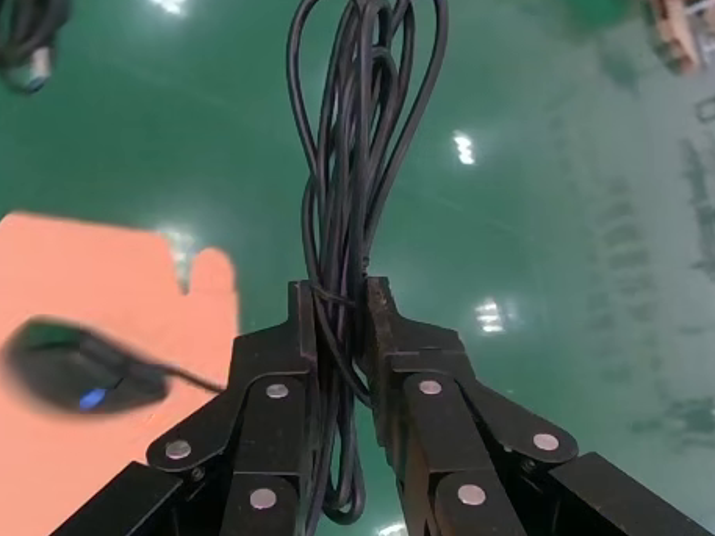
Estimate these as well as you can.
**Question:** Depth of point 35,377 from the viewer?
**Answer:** roughly 44.5 cm

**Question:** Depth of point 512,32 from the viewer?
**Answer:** roughly 164.0 cm

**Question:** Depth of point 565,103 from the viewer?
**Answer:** roughly 181.3 cm

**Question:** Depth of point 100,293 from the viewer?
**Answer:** roughly 49.7 cm

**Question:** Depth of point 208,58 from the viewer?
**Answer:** roughly 76.2 cm

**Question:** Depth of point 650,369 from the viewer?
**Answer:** roughly 180.8 cm

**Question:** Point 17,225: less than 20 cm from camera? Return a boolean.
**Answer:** false

